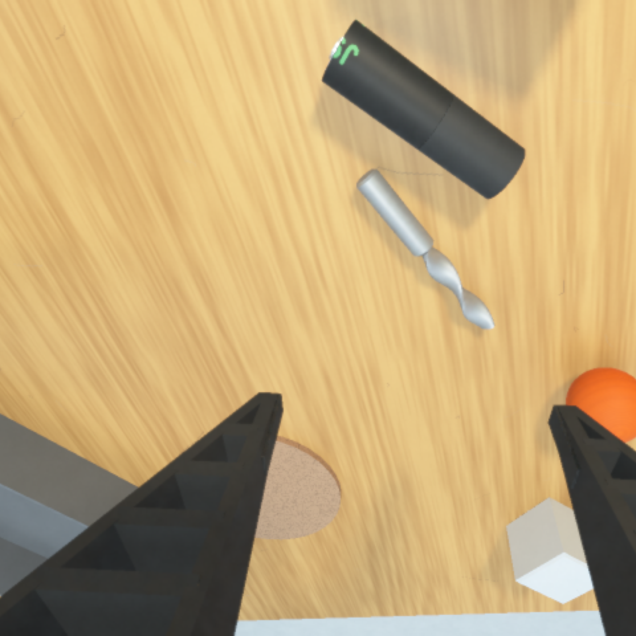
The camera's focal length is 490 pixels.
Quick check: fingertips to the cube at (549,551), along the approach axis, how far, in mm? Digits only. 62
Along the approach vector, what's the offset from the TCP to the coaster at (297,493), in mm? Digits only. 94
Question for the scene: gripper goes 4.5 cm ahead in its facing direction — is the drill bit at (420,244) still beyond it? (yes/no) Yes.
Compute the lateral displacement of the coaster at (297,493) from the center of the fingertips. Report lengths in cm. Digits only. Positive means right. -6.0
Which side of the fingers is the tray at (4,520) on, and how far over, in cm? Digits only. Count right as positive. -26.6
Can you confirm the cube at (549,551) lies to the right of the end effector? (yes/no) Yes.
